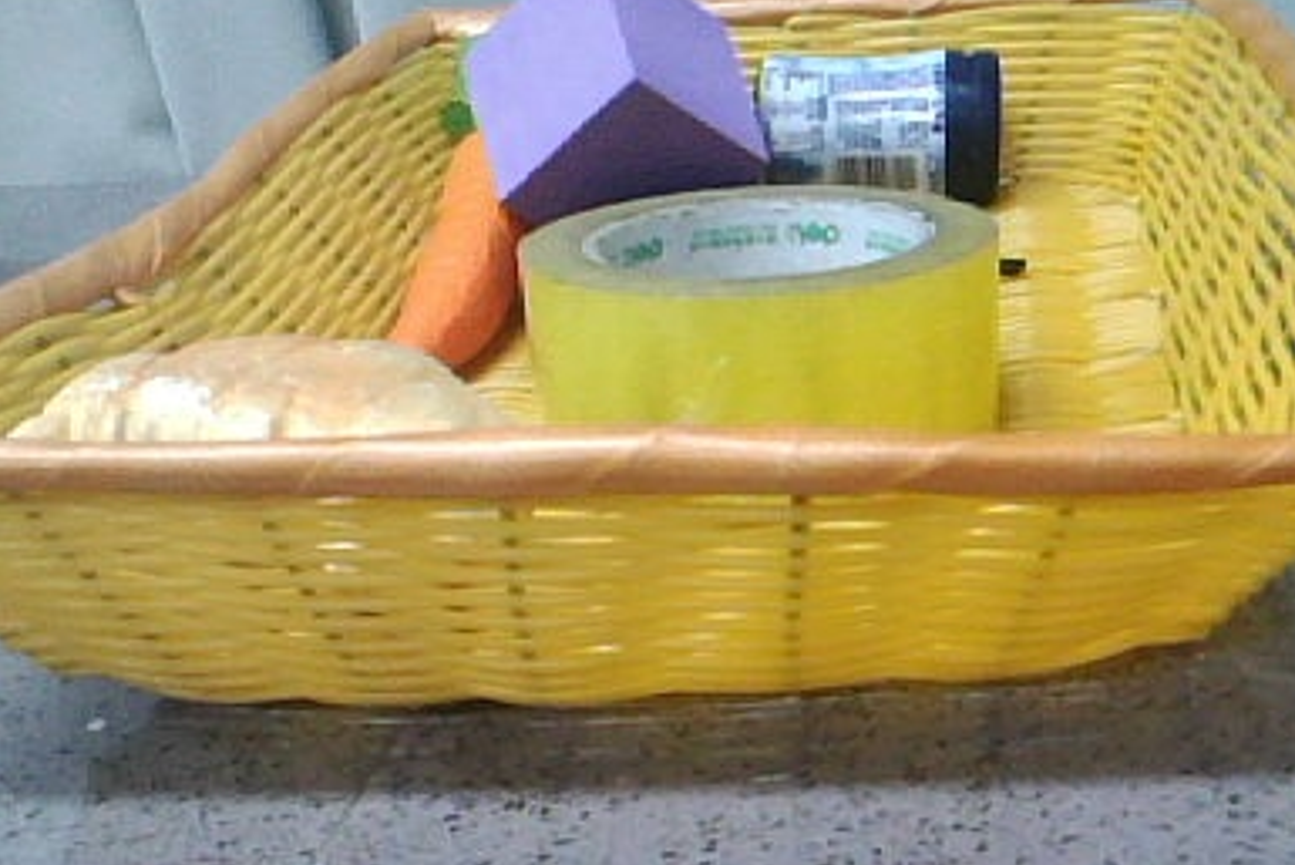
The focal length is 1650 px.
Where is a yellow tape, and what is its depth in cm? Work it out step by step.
Pixel: (761, 307)
Edges: (525, 299), (995, 312)
Apparent size = √((995 − 525)² + (312 − 299)²) = 470 px
Actual size ≈ 10.4 cm
Depth = focal length × actual size ÷ apparent size = 1650 × 10.4 ÷ 470 = 36.5 cm
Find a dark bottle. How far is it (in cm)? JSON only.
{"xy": [876, 122], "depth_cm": 53.3}
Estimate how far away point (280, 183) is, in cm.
46.9
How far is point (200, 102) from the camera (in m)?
0.748
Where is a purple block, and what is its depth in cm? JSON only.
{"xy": [617, 79], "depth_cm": 45.9}
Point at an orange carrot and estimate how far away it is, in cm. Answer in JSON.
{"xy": [459, 257], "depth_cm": 47.0}
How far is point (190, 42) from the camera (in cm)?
73.3
